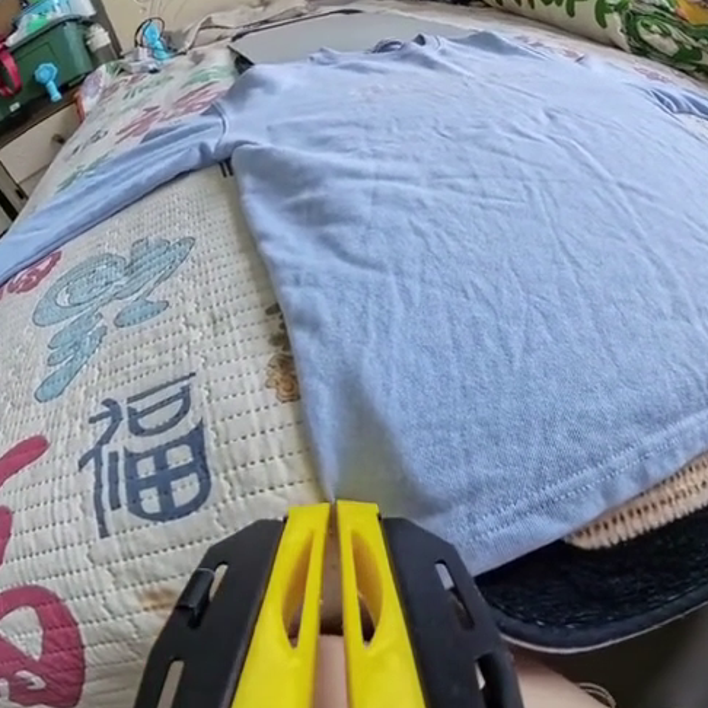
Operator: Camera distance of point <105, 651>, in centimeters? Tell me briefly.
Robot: Relative to the camera, point <105, 651> sits at a depth of 16.6 centimeters.
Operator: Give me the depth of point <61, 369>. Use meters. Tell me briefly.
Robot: Seen from the camera, point <61, 369> lies at a depth of 0.290 meters.
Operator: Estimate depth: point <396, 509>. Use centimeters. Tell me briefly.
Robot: Point <396, 509> is at a depth of 18.6 centimeters.
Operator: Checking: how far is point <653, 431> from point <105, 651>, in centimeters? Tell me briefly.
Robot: The real-world distance between point <653, 431> and point <105, 651> is approximately 33.9 centimeters.
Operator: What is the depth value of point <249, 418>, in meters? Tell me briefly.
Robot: The range from the camera to point <249, 418> is 0.228 meters.
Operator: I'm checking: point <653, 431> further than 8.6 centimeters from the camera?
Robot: Yes
